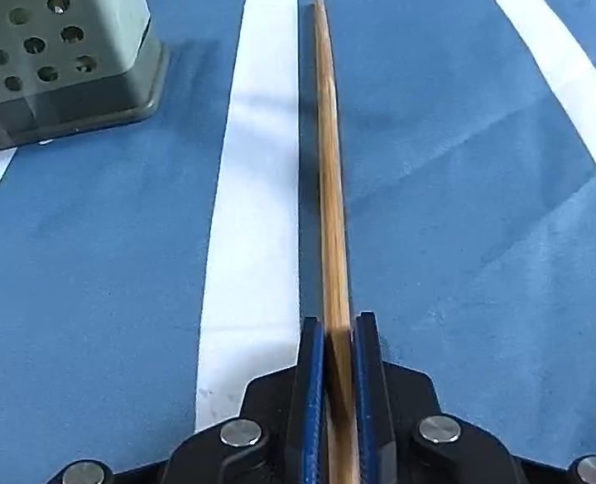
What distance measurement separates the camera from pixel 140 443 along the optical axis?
0.121 metres

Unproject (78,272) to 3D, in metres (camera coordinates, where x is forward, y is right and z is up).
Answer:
(0.156, -0.072, -0.011)

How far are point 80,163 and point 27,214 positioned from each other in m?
0.030

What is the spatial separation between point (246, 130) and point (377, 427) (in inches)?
5.14

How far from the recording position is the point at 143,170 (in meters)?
0.180

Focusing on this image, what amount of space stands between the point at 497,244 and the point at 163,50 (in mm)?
171

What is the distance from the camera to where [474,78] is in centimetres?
18.8

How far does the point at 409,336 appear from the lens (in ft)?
0.423

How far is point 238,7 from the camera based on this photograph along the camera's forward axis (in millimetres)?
246

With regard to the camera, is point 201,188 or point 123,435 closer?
point 123,435

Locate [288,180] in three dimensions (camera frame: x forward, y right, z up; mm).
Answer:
(167, -3, 20)

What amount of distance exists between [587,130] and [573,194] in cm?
3.5

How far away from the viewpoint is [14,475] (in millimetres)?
117

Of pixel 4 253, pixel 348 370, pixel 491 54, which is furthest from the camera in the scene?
pixel 491 54

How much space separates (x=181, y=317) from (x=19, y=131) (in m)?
0.128

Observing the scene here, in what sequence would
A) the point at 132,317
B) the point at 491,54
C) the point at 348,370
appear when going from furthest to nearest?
the point at 491,54 > the point at 132,317 > the point at 348,370

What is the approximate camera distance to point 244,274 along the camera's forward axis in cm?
14.8

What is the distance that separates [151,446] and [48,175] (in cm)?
12.0

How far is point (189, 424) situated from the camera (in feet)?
0.402

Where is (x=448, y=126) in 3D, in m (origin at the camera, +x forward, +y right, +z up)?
(0.173, 0.053, 0.041)

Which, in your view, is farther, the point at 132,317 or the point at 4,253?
the point at 4,253

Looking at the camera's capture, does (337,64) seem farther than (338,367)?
Yes

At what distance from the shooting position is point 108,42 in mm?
172
